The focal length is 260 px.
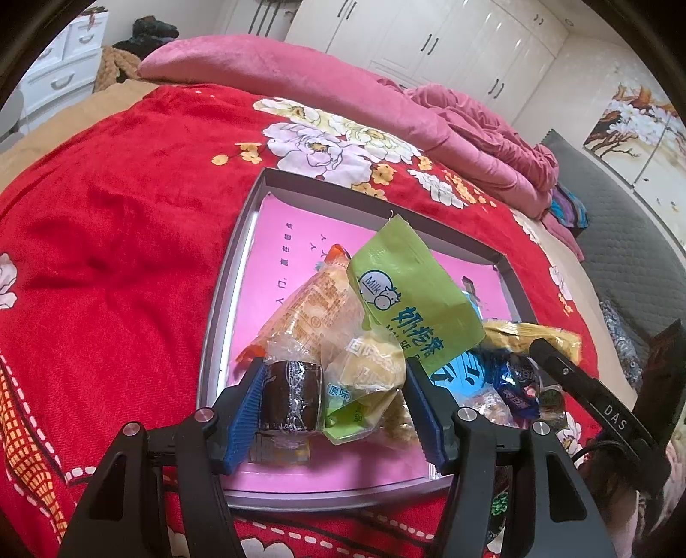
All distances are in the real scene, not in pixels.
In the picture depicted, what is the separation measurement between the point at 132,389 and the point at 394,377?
12.6 centimetres

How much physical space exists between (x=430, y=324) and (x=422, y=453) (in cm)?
9.3

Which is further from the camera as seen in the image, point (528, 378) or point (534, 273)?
point (534, 273)

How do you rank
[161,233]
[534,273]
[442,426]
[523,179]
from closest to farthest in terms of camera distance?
1. [442,426]
2. [161,233]
3. [534,273]
4. [523,179]

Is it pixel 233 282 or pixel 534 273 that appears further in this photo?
pixel 534 273

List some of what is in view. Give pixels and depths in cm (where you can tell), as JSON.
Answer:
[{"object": "clear yellow-green pack", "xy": [365, 378]}, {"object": "dark wrapped roll", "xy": [292, 397], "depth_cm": 9.9}, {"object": "orange cracker pack", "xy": [309, 309], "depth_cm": 13.2}, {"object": "green milk-snack bag", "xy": [412, 296], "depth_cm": 10.5}]

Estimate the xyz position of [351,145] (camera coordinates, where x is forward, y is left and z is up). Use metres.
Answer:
(0.327, -0.019, 0.207)

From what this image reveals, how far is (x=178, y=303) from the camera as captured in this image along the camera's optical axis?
0.133 m

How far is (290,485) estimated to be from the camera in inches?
4.08

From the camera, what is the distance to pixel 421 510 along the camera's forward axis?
11.3cm

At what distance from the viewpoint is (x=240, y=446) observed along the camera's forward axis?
0.233ft

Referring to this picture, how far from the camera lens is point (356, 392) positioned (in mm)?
98

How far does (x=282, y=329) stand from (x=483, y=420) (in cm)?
9.5

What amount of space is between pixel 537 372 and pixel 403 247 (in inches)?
8.01

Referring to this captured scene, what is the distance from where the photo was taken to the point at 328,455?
120 millimetres

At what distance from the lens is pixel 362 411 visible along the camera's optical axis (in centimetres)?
10.1

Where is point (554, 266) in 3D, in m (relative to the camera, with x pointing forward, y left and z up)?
(0.439, -0.479, 0.062)

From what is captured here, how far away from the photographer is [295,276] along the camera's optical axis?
7.10 inches
